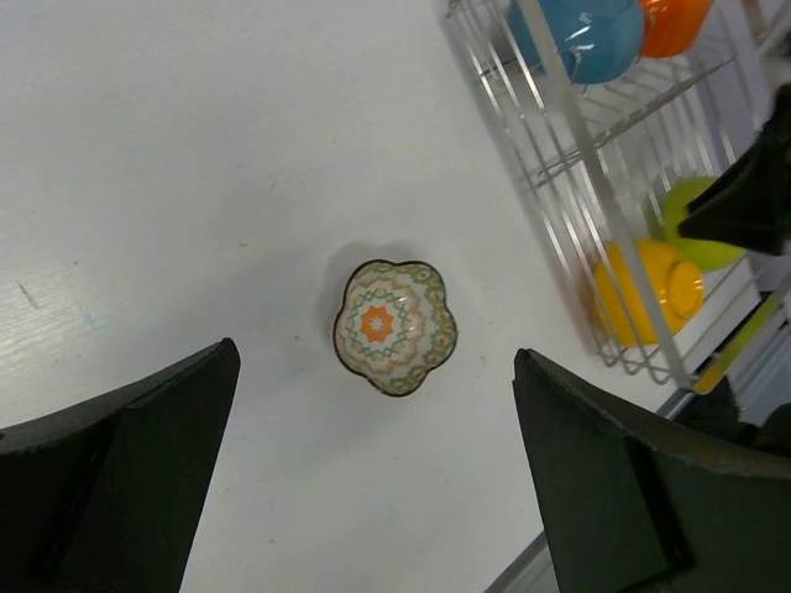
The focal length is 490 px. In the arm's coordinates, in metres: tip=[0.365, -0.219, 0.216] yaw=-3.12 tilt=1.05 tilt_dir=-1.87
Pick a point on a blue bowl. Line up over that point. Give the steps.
Blue bowl: pixel (597, 33)
Spot straight below the gripper: (244, 348)
Error right in the image ≈ 0.236 m
Error up in the image ≈ 0.244 m
Image right, in the arm's axes = (cos(yaw), sin(yaw)) = (cos(-3.12), sin(-3.12)) = (-1.000, -0.022)
Image up, in the arm's axes = (-sin(yaw), cos(yaw)) = (0.022, -1.000)
Move = error right · image right + error up · image up = 0.236 · (-1.000, -0.022) + 0.244 · (0.022, -1.000) = (-0.231, -0.249) m
Goal = tip + move = (0.365, -0.219) + (-0.231, -0.249) = (0.134, -0.468) m
Length of the move = √((-0.231)² + (-0.249)²) = 0.340 m
Lined up to begin with (within 0.02 m)? 0.340 ≥ 0.02, so no
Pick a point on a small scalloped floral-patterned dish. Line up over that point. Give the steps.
Small scalloped floral-patterned dish: pixel (393, 334)
Spot straight below the gripper: (244, 348)
Error right in the image ≈ 0.111 m
Error up in the image ≈ 0.011 m
Image right, in the arm's axes = (cos(yaw), sin(yaw)) = (cos(-3.12), sin(-3.12)) = (-1.000, -0.022)
Image up, in the arm's axes = (-sin(yaw), cos(yaw)) = (0.022, -1.000)
Move = error right · image right + error up · image up = 0.111 · (-1.000, -0.022) + 0.011 · (0.022, -1.000) = (-0.111, -0.013) m
Goal = tip + move = (0.365, -0.219) + (-0.111, -0.013) = (0.254, -0.232) m
Length of the move = √((-0.111)² + (-0.013)²) = 0.112 m
Lined up to begin with (within 0.02 m)? 0.112 ≥ 0.02, so no
